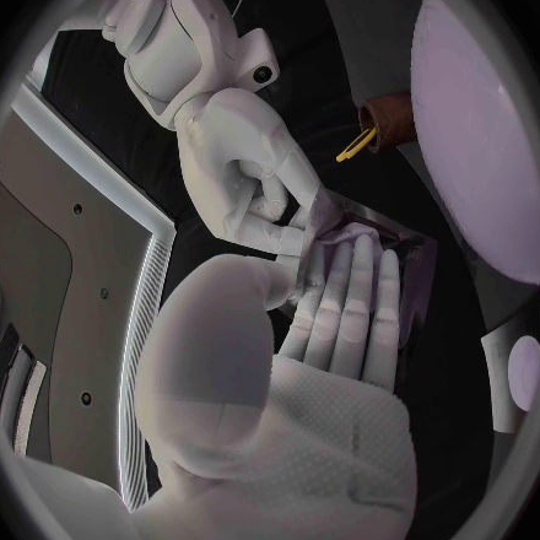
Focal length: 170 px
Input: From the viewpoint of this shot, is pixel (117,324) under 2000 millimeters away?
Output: yes
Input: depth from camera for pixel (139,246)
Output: roughly 1080 millimeters
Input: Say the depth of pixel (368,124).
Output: roughly 249 millimeters
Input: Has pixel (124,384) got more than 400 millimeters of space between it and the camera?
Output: yes
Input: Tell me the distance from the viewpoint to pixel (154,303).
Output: roughly 1103 millimeters
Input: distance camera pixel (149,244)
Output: roughly 1154 millimeters
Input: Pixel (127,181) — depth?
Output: roughly 1018 millimeters
